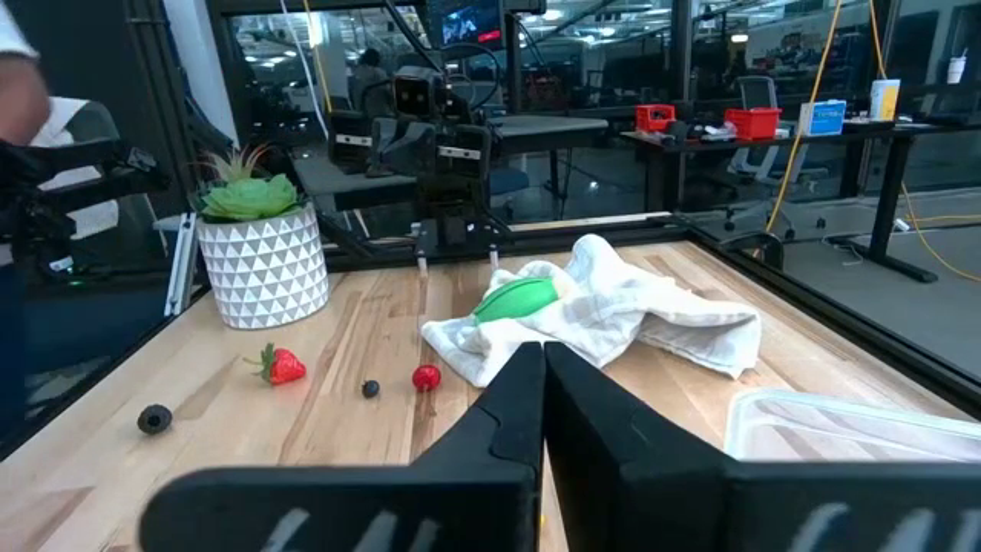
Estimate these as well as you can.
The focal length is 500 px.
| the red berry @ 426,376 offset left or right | 74 mm left |
